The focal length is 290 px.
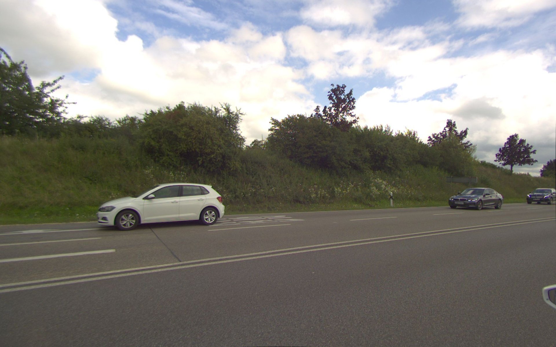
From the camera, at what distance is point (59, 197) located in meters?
12.9

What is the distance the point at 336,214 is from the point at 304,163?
37.9ft

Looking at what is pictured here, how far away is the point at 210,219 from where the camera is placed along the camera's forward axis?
11.0 m

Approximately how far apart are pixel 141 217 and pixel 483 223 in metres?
12.0

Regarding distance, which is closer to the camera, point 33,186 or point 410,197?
point 33,186

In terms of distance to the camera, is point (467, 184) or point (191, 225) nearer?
point (191, 225)

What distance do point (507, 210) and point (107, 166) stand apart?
22922 mm

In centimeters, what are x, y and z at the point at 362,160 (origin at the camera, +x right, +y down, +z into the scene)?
(806, -146, 2774)

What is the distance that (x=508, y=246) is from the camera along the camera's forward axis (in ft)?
21.9

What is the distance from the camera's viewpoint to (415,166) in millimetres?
31880

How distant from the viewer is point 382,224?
402 inches

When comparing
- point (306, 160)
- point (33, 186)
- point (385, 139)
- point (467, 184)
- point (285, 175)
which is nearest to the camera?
point (33, 186)

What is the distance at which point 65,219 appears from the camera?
1058 cm

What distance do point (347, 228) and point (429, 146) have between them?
2961 cm

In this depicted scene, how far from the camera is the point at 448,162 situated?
1369 inches

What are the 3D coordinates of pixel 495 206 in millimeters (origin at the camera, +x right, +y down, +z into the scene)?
(14920, 2057, 19748)

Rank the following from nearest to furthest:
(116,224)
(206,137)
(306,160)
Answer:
(116,224) → (206,137) → (306,160)

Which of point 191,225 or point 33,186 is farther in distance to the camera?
point 33,186

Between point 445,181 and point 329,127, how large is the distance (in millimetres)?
15719

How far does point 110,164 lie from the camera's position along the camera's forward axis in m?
16.4

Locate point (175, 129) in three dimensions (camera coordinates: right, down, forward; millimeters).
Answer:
(-6540, -2767, 17771)

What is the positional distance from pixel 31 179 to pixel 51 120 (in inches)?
285

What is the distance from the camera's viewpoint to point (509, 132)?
48.4 metres
